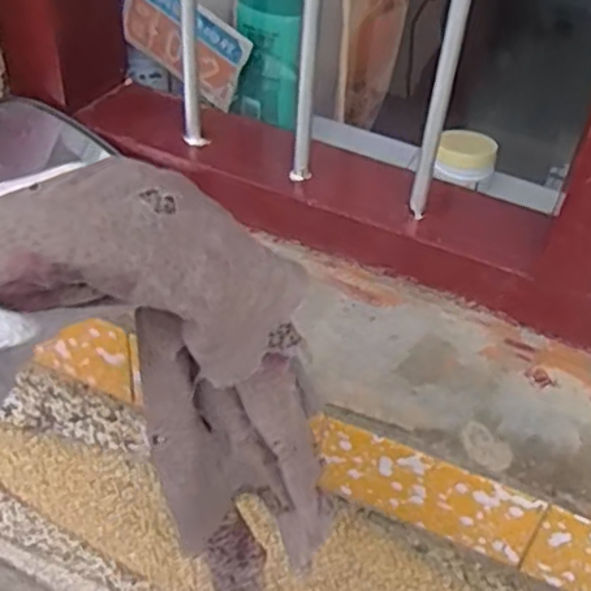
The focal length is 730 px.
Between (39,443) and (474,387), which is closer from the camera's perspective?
(474,387)

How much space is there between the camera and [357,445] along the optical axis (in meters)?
0.494

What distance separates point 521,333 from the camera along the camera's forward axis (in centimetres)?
53.6

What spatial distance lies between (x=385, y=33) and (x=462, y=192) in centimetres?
27.4

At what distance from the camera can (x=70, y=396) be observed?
0.742 meters

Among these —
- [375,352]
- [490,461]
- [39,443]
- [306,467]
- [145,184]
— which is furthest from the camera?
[39,443]

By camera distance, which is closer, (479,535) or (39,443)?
(479,535)

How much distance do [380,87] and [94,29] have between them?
337 millimetres

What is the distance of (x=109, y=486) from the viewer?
2.712 feet

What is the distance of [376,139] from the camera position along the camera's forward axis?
0.732 meters

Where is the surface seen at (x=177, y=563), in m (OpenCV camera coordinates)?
(-0.134, 0.307, 0.877)

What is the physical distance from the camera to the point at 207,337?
0.270 metres

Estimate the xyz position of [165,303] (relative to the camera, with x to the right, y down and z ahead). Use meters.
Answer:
(-0.043, 0.003, 0.252)

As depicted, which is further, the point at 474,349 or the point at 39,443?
the point at 39,443

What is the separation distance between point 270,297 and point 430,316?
289mm

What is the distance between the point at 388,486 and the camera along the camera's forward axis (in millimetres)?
502

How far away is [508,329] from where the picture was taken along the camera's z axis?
53.9cm

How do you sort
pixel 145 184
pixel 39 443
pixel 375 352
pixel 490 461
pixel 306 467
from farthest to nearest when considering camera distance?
pixel 39 443, pixel 375 352, pixel 490 461, pixel 306 467, pixel 145 184

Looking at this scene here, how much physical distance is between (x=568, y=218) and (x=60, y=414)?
54.0 cm

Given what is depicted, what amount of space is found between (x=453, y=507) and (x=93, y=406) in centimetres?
38.8

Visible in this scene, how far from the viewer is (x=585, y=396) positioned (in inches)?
19.70

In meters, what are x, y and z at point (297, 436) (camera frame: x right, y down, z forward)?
(0.001, 0.065, 0.346)

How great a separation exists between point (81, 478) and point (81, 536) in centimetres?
14.7
